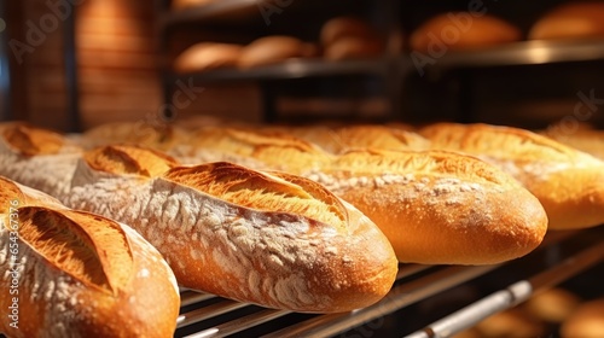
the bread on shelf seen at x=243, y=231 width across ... 10 cm.
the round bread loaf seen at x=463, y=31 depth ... 151 cm.
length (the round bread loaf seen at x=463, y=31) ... 18 cm.
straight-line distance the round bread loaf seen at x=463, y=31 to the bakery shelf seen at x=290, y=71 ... 45 cm.
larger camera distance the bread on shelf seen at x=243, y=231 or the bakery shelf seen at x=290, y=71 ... The bakery shelf.
